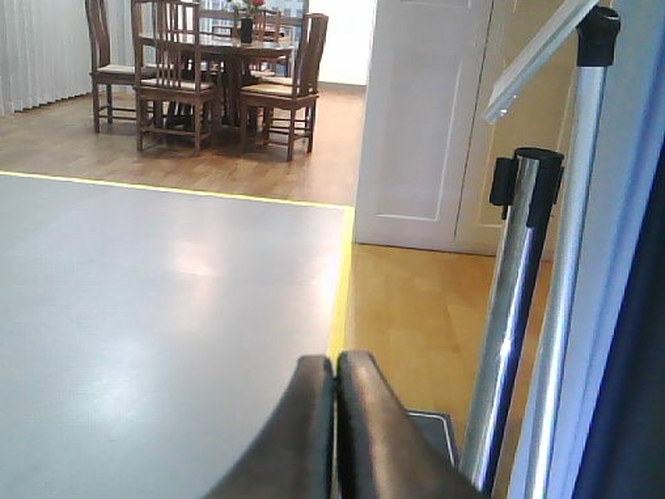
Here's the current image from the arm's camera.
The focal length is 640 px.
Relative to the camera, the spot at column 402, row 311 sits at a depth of 242 centimetres.
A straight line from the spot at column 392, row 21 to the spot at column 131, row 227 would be 148 centimetres long.
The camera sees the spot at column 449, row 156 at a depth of 293 centimetres.
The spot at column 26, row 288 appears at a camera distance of 232 centimetres.
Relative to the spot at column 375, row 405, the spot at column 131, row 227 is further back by 291 centimetres.
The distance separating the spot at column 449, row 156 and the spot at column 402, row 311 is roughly 87 centimetres.
